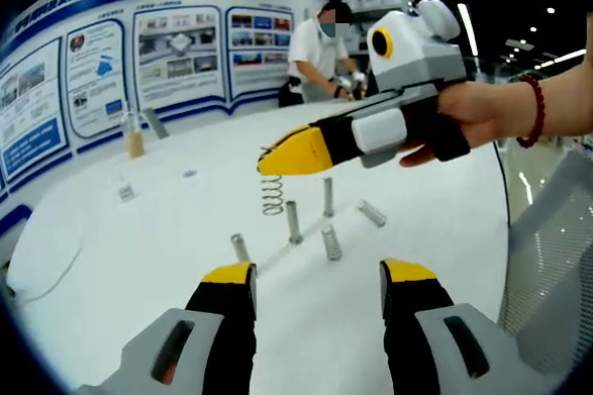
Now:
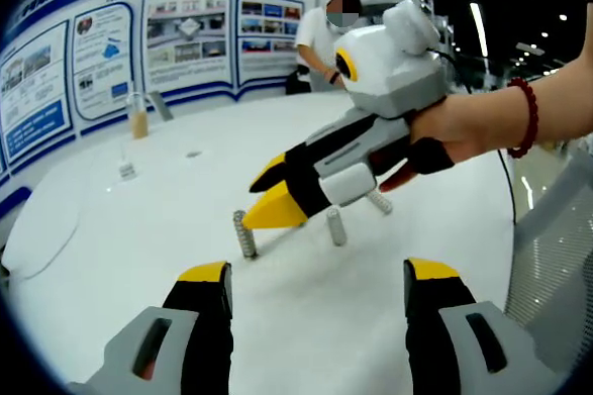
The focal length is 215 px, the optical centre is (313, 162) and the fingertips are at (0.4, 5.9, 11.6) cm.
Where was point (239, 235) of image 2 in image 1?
[239, 256]
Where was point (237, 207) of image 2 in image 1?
[235, 231]
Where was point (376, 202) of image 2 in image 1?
[370, 216]
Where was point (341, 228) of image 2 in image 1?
[336, 243]
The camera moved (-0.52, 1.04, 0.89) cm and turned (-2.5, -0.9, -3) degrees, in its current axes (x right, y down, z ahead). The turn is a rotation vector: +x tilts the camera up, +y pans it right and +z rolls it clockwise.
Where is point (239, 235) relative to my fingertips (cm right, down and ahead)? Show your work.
Same point in image 1: (239, 256)
Lens distortion: too large to triangulate
Estimated depth ≈ 18.4 cm
Right of the camera ≈ -6.9 cm
Down from the camera ≈ 6.8 cm
From the fingertips = (right, down, depth) - fingertips = (-6.9, 6.8, 18.4) - (0.4, 5.9, 11.6) = (-7.3, 0.9, 6.8) cm
Between the fingers? no
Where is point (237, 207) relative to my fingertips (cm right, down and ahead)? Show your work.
Same point in image 1: (235, 231)
Lens distortion: small
With the camera's turn undone = (235, 231) rotated by (2.5, 0.9, 3) degrees = (237, 216)
Parallax in y = 216 - 207 = 9 px, too small to triangulate
Estimated depth ≈ 28.1 cm
Right of the camera ≈ -10.5 cm
Down from the camera ≈ 6.2 cm
From the fingertips = (right, down, depth) - fingertips = (-10.5, 6.2, 28.1) - (0.4, 5.9, 11.6) = (-10.9, 0.3, 16.5) cm
Between the fingers? no
